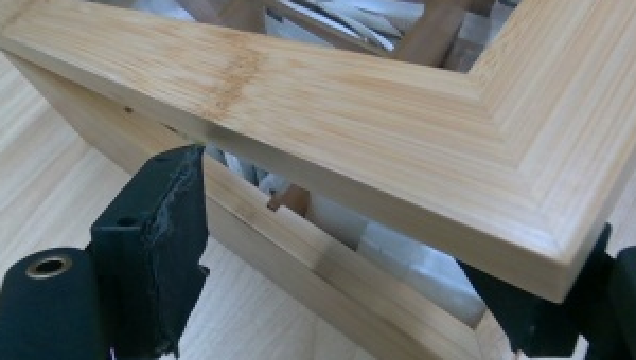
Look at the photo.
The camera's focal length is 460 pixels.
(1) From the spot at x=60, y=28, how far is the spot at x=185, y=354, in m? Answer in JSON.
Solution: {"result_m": 0.142}
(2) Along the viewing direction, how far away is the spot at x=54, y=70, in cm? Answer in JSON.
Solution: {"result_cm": 17.2}
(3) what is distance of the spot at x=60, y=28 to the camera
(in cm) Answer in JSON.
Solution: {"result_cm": 17.0}
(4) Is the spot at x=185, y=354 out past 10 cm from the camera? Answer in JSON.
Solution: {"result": true}
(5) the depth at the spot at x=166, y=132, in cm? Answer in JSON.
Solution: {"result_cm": 15.9}
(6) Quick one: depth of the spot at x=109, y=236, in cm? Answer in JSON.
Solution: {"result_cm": 7.1}
